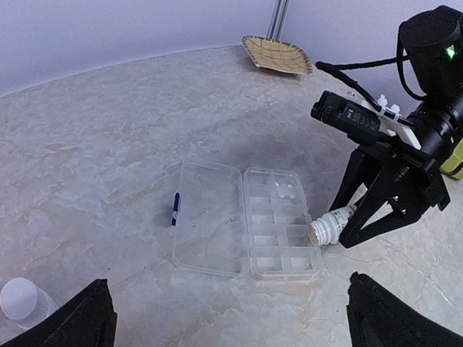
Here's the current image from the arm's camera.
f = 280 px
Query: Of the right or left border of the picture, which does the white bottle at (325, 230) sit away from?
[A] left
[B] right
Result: [A]
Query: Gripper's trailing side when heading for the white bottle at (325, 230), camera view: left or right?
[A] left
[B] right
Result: [A]
